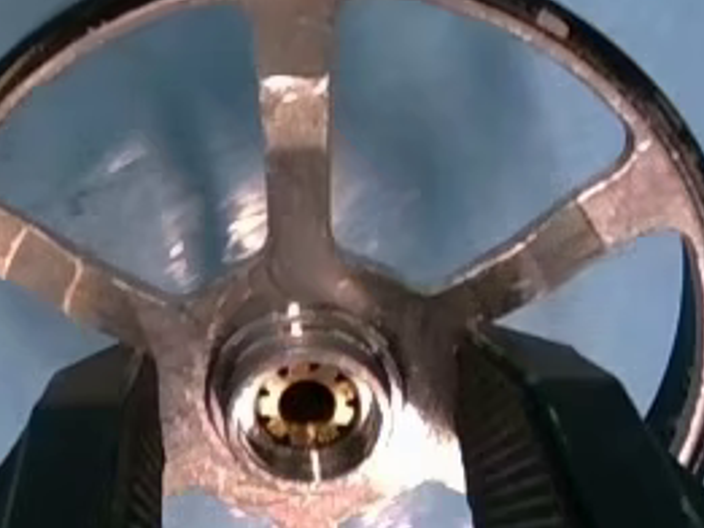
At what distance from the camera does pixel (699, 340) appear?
Its depth is about 102 millimeters.
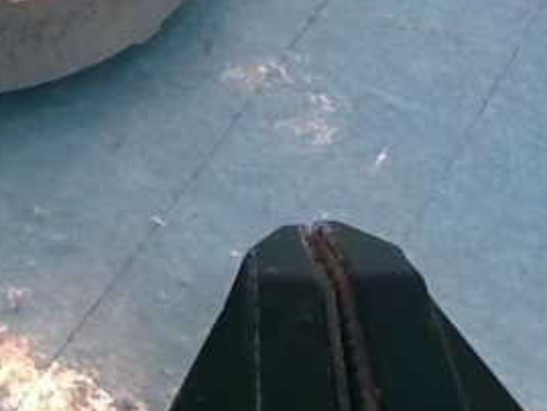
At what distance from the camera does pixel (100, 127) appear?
Its depth is about 150 millimeters.
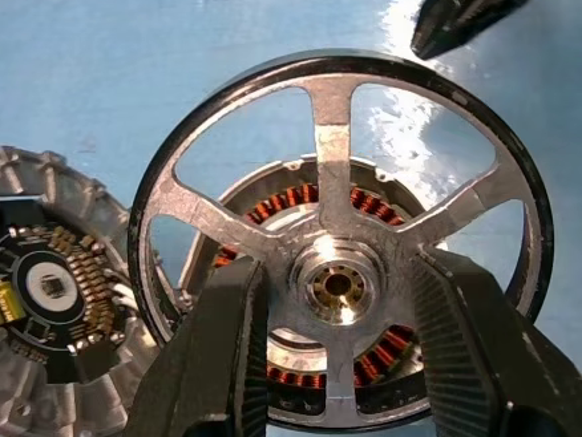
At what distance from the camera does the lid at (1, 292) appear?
Its depth is about 137 millimeters.
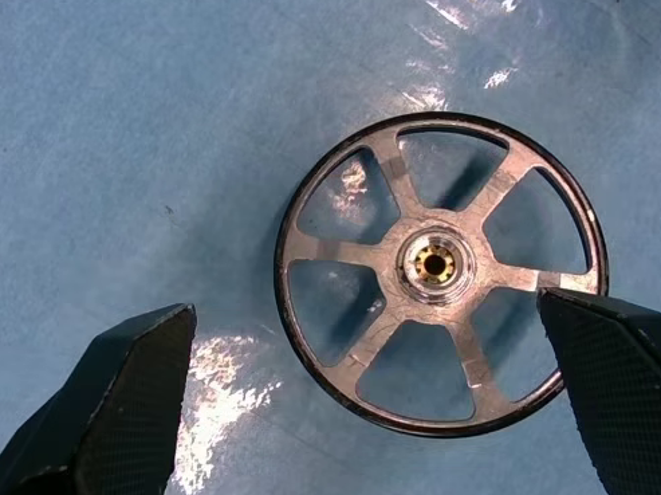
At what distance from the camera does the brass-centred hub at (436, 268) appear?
Its depth is about 132 millimeters.
